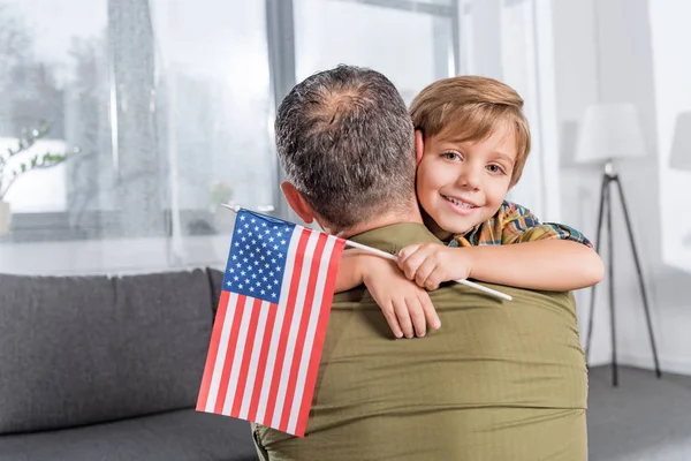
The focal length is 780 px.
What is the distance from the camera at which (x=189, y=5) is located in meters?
3.27

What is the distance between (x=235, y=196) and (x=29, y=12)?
1.09 meters

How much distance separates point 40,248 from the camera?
2.93 m

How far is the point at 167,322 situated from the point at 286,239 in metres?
1.78

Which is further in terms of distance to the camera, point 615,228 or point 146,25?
point 615,228

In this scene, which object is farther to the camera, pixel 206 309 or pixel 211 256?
pixel 211 256

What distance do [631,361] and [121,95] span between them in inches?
125

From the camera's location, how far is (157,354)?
255cm

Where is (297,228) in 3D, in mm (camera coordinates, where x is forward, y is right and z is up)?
(924, -57, 2)

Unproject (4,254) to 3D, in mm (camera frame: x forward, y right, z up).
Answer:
(2850, -1255, -87)

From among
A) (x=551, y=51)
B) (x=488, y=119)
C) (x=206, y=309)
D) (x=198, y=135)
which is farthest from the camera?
(x=551, y=51)

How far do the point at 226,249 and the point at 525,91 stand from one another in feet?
6.42

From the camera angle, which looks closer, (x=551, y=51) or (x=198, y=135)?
(x=198, y=135)

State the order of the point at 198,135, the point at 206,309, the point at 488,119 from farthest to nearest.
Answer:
the point at 198,135, the point at 206,309, the point at 488,119

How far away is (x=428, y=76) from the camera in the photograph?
402 centimetres

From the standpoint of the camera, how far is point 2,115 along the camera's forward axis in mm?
2887

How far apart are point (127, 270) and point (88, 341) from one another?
2.32 feet

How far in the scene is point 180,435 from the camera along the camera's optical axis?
7.41 feet

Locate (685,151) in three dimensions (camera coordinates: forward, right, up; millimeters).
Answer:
(3992, 1752, 406)

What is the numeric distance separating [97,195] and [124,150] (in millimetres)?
210

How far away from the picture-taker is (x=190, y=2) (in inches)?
129

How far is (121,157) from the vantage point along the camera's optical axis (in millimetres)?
3094

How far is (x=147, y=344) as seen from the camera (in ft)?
8.33
